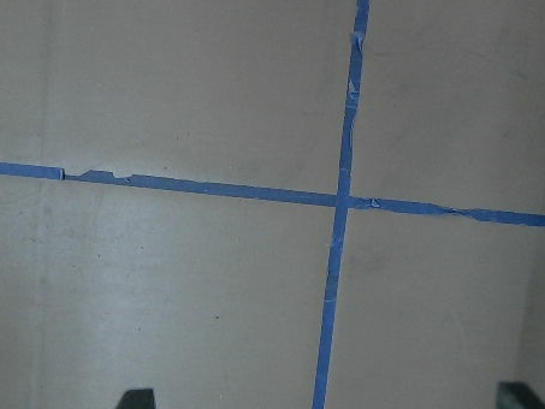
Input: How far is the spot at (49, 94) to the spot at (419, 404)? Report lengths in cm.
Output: 40.4 centimeters
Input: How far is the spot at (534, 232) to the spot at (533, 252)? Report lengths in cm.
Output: 1.6 centimeters
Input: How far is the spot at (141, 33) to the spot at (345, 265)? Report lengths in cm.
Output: 25.2 centimeters
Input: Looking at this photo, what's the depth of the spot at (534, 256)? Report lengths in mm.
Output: 457 millimeters
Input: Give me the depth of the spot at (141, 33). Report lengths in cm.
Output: 44.9 centimeters
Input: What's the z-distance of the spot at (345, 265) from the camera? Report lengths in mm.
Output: 466 millimeters
